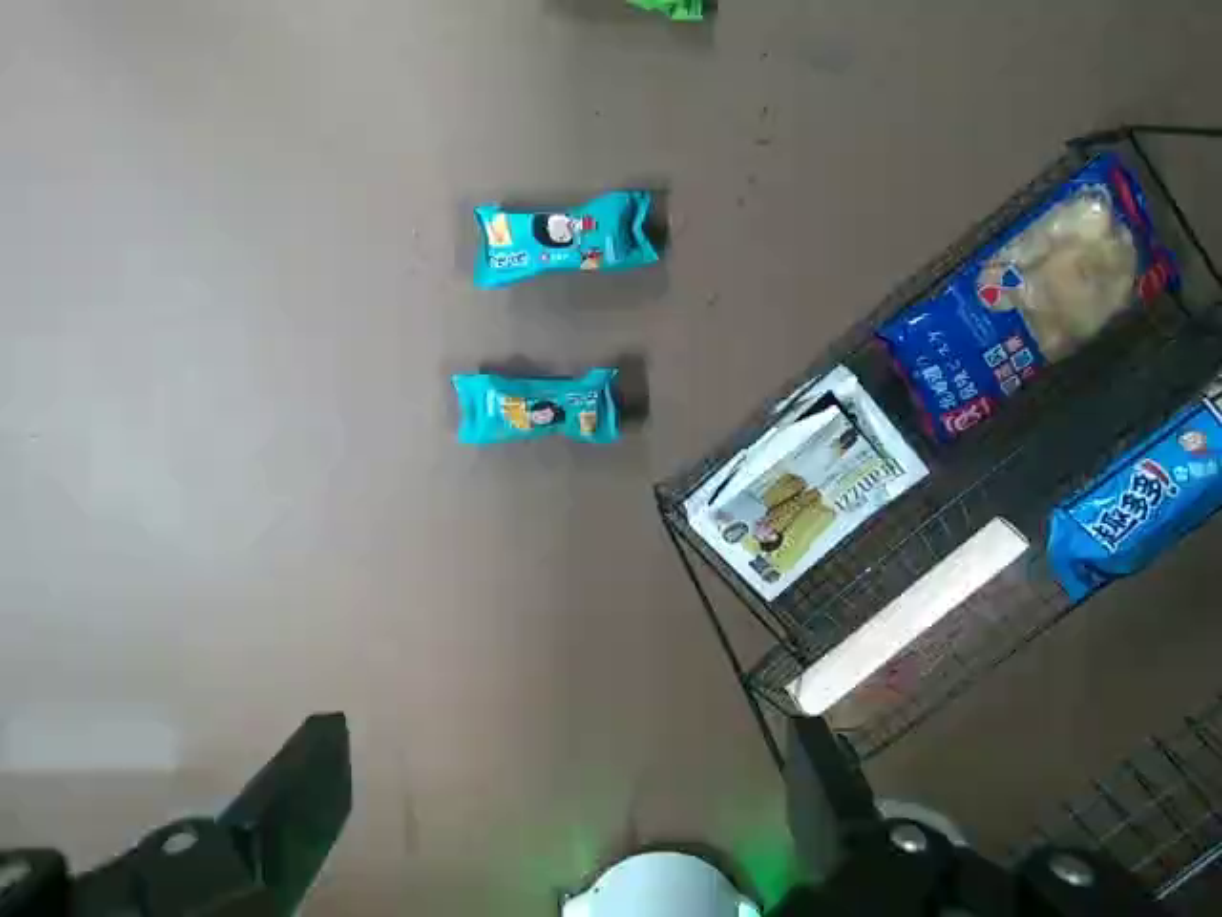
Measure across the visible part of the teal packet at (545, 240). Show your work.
True size ≈ 11.3 cm
Edge pixels: (480, 247), (643, 230)
Apparent size = sqrt((643 - 480)^2 + (247 - 230)^2) = 164 px
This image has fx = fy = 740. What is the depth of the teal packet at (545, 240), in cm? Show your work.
Depth = focal length * true size / apparent size = 740 * 11.3 / 164 = 51.0 cm
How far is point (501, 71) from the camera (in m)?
0.510
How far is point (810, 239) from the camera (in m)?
0.542
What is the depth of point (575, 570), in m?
0.613
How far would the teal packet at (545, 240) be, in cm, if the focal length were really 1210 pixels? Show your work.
Depth = focal length * true size / apparent size = 1210 * 11.3 / 164 = 83.4 cm
